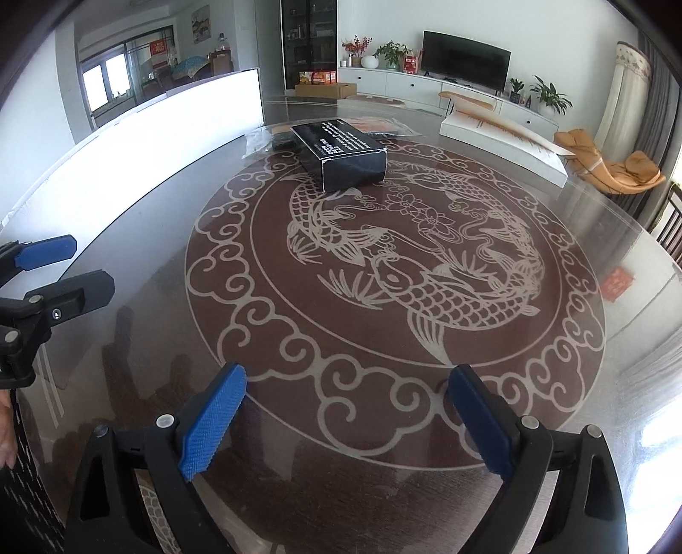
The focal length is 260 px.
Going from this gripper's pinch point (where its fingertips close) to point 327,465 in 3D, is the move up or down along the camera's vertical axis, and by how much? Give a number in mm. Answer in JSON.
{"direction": "down", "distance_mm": 36}

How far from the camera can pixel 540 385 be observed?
0.110 meters

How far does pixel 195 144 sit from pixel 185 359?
0.286 m

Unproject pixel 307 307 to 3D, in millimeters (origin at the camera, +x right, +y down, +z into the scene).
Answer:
(-21, 8, 141)

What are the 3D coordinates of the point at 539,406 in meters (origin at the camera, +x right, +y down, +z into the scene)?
(0.104, 0.061, 0.103)

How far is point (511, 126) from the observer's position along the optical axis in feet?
0.985

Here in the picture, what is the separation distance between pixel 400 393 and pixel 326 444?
0.134 feet

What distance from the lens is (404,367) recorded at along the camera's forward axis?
0.121 meters

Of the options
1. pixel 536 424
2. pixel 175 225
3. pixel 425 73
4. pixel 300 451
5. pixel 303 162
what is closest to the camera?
pixel 536 424

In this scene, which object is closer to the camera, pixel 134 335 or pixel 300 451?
pixel 300 451

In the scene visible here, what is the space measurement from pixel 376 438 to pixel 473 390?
0.150ft

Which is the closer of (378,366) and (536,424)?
(536,424)

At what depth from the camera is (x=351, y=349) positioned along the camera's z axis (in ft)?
0.415

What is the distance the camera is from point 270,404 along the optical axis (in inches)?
4.29

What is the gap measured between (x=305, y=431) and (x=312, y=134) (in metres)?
0.239

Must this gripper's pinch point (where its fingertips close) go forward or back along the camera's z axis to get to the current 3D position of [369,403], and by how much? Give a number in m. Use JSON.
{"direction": "back", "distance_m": 0.019}

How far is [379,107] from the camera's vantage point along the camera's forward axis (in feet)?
1.356

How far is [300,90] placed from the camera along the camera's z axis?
231.1cm

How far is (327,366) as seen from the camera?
4.77 inches

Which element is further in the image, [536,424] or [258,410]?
[258,410]

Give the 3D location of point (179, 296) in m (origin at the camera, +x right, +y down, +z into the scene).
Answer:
(-0.107, 0.002, 0.144)

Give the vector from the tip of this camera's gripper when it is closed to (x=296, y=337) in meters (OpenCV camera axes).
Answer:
(-0.026, -0.014, 0.001)

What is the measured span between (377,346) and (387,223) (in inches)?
3.82

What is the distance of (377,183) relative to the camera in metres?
0.220

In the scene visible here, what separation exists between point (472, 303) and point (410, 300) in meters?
0.039

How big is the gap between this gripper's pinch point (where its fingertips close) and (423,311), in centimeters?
5.0

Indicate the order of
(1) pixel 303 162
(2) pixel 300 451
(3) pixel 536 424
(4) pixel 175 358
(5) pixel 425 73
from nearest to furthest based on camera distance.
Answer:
1. (3) pixel 536 424
2. (2) pixel 300 451
3. (4) pixel 175 358
4. (1) pixel 303 162
5. (5) pixel 425 73
